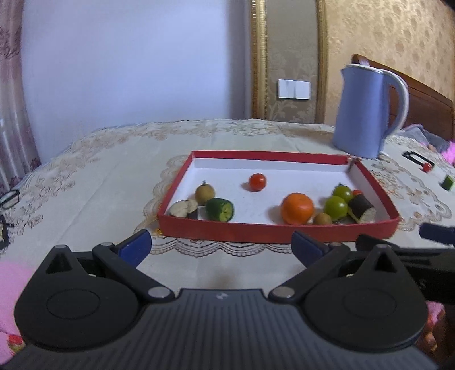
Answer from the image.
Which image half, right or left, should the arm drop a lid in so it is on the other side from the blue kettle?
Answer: left
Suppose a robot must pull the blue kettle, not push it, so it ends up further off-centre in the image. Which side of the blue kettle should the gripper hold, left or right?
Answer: right
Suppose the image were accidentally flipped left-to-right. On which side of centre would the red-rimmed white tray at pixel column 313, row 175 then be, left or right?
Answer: left
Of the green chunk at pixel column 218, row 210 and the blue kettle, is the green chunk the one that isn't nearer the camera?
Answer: no
